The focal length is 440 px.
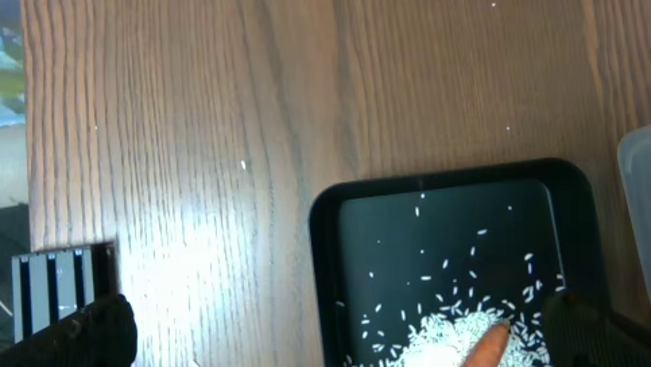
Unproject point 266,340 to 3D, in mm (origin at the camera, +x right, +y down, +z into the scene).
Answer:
(-43, 115, 327)

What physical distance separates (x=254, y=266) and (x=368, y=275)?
0.085 meters

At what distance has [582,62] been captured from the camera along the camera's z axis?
32.6 centimetres

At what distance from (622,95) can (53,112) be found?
0.443m

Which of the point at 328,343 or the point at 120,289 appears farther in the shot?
the point at 120,289

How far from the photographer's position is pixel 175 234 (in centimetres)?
33.6

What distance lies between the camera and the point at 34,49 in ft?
1.155

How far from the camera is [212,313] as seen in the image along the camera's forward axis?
0.331 m

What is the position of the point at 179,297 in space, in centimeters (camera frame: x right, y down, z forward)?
(-10.8, 8.5, 33.3)

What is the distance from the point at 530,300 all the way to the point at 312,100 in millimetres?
218

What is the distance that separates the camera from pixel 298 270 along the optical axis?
0.329 meters

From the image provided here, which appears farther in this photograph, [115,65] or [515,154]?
[115,65]

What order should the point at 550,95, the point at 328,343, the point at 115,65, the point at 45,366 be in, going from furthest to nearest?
the point at 115,65 → the point at 550,95 → the point at 328,343 → the point at 45,366

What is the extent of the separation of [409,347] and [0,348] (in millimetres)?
1329

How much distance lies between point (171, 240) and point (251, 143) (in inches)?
3.73

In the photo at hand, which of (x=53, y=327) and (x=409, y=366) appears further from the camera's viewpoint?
(x=409, y=366)

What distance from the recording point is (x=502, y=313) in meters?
0.316

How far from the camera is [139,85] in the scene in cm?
34.5

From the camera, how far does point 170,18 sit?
347mm

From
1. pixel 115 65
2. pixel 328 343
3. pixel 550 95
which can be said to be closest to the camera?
pixel 328 343

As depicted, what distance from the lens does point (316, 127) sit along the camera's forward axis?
1.097 ft

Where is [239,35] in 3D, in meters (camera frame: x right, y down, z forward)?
(-0.068, -0.117, 0.342)

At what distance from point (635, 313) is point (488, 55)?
21.7cm
